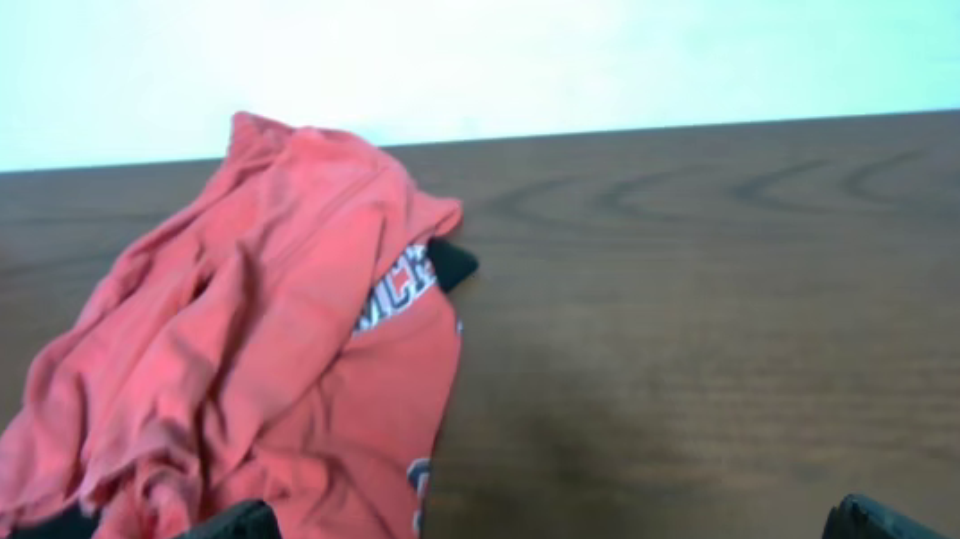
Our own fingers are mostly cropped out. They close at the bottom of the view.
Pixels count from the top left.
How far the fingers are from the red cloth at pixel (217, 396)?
I estimate 261 millimeters.
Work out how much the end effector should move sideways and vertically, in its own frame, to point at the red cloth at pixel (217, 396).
Go 171 millimeters left and 91 millimeters down.
